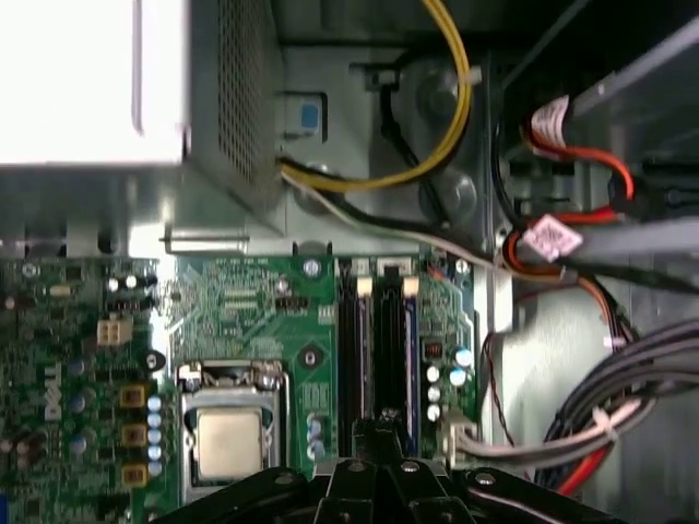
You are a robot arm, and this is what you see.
the motherboard at (252,296) z distance from camera: 207 millimetres
pixel (281,284) depth value: 203 millimetres
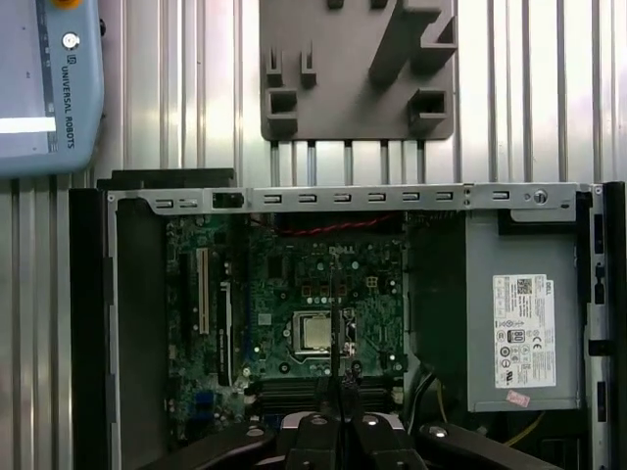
the teach pendant at (48,88) z distance from camera: 374 millimetres
the board at (313,294) depth value: 401 millimetres
